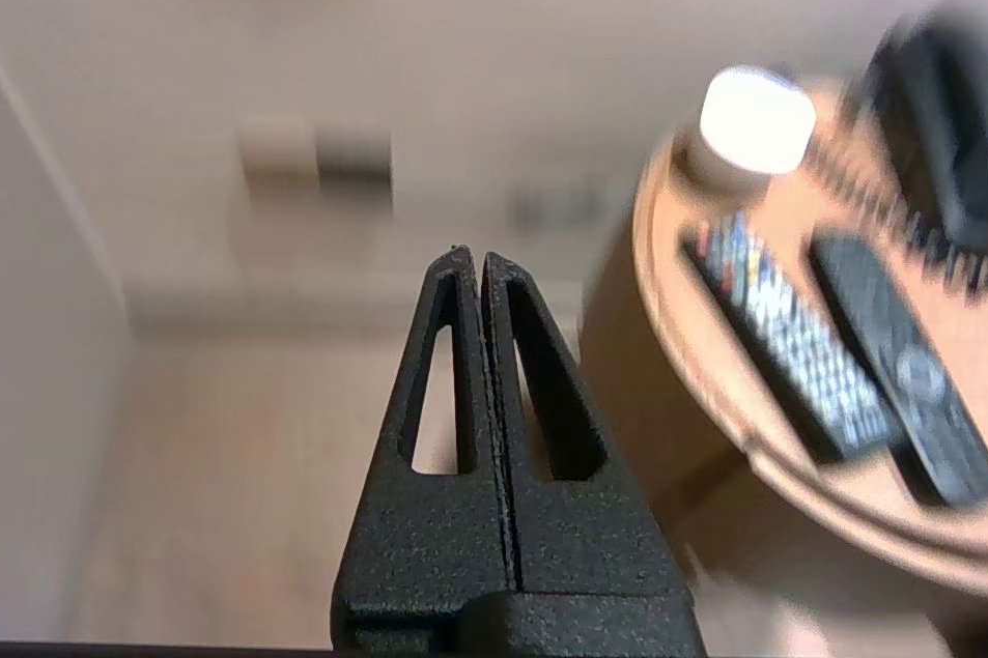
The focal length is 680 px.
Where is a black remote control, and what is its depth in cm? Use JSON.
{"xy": [949, 469], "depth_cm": 38.6}
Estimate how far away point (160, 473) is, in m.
0.982
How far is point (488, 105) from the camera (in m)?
0.761
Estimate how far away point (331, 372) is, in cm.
108.6
